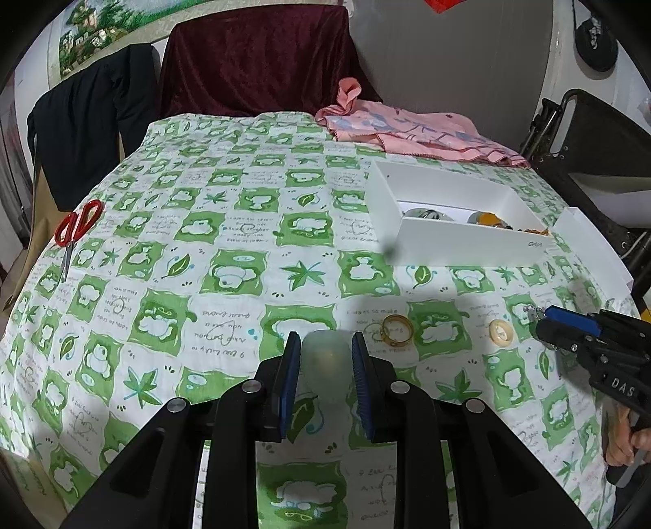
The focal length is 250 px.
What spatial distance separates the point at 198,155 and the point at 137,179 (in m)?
0.102

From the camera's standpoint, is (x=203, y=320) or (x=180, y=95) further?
(x=180, y=95)

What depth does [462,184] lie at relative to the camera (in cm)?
23.3

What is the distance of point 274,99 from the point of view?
0.440 metres

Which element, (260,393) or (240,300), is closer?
(260,393)

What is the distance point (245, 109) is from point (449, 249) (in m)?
0.523

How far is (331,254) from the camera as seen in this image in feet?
0.619

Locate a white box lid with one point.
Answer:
[590, 248]

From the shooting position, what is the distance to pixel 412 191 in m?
0.240

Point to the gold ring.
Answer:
(397,330)

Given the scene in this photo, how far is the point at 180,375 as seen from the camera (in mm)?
117

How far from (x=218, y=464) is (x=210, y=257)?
16.0 centimetres

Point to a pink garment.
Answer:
(411, 132)

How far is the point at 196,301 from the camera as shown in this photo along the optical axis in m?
0.150

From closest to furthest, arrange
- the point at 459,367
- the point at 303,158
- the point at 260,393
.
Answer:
the point at 260,393, the point at 459,367, the point at 303,158

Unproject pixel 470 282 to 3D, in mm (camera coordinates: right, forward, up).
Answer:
(119, 184, -4)

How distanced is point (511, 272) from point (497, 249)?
0.040 m

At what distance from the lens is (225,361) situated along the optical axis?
127 millimetres

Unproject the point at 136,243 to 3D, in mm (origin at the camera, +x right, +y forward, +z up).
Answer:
(-175, 181, 31)

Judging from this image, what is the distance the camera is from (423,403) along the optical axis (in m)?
0.064
